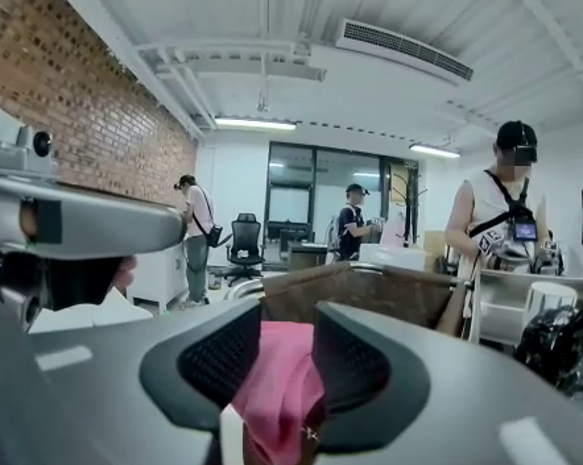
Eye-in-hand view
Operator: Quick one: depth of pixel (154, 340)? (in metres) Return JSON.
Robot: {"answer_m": 0.06}
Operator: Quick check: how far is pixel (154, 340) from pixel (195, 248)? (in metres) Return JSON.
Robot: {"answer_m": 2.50}
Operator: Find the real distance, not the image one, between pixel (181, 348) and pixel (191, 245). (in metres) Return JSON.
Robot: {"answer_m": 2.51}
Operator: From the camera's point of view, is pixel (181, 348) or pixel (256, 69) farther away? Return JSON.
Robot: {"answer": "pixel (256, 69)"}
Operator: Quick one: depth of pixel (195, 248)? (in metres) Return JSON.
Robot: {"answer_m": 2.30}
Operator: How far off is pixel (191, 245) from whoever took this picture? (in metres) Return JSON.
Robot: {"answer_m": 2.29}
